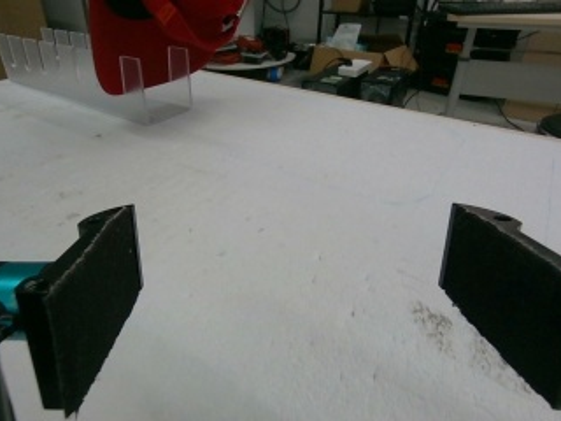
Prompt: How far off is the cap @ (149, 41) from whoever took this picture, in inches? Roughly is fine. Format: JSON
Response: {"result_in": 15}

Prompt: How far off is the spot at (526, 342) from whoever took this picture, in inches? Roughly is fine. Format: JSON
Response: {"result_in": 3}

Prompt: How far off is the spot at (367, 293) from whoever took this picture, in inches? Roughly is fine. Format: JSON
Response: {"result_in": 8}

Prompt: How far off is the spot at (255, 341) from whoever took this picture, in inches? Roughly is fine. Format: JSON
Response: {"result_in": 7}

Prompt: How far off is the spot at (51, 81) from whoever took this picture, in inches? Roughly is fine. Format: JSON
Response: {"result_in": 18}

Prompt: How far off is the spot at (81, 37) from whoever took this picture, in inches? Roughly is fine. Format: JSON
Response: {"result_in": 19}

